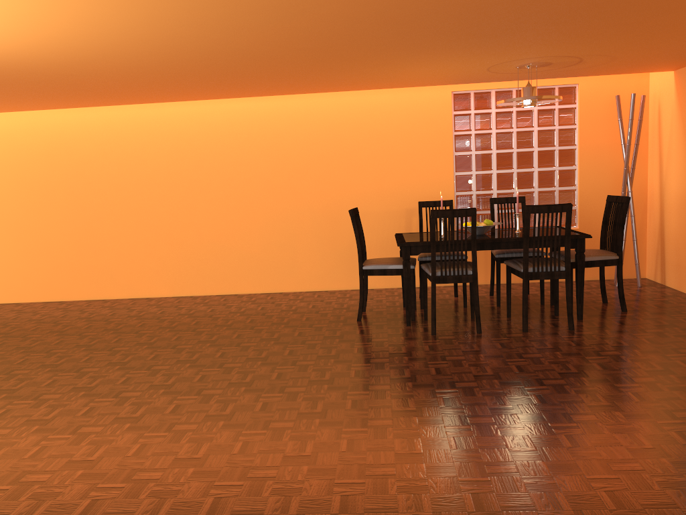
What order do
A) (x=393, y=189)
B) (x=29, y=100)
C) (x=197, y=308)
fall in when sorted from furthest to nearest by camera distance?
(x=393, y=189) → (x=197, y=308) → (x=29, y=100)

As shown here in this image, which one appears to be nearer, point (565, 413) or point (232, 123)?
point (565, 413)

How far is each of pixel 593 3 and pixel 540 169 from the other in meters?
2.77

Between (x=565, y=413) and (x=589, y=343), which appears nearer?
(x=565, y=413)

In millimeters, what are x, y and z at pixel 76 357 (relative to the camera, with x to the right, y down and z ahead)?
(-1663, 625, 3710)

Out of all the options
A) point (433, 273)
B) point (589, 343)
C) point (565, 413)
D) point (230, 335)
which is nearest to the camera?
point (565, 413)

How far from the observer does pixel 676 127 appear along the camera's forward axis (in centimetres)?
463

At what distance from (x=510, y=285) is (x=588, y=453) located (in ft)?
6.74

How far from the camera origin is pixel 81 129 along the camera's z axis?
5409 mm

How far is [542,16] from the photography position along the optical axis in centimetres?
273

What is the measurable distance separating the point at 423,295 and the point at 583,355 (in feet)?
4.84

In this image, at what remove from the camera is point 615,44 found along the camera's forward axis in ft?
11.4

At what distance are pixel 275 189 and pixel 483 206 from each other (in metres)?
1.88

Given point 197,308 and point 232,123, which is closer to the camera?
point 197,308

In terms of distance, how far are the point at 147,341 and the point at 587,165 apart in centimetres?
390

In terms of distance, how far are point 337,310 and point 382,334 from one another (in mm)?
829

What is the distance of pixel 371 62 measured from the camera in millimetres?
3644

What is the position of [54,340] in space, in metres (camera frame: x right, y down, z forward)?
(-2.02, 0.58, 4.16)

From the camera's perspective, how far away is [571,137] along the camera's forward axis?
5.18 metres

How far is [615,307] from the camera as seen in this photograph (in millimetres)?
4276

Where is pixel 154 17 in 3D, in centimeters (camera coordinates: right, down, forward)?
(-77, -98, 242)

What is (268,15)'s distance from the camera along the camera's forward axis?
2486mm

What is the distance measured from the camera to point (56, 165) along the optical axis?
5.47 m
